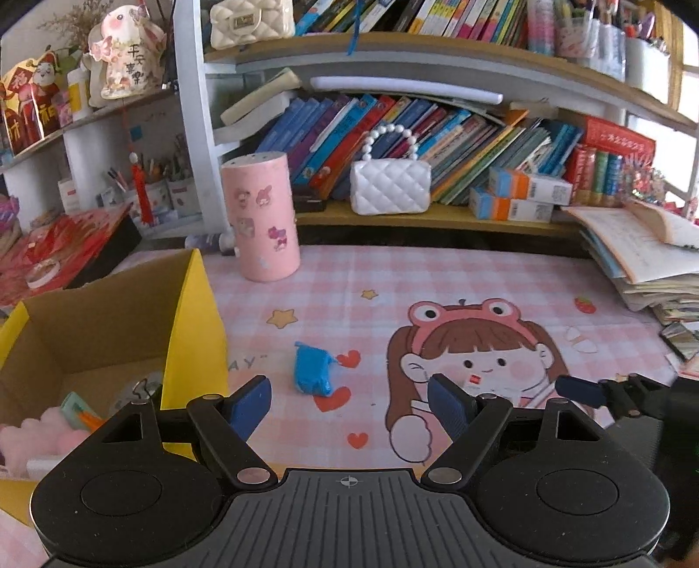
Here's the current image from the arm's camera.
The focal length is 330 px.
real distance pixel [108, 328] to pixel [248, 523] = 32.9 centimeters
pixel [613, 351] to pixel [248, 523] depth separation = 25.1 centimeters
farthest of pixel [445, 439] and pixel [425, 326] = pixel [425, 326]
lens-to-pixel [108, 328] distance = 27.3 centimeters
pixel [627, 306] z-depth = 35.8 centimeters
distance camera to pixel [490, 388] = 27.8 centimeters
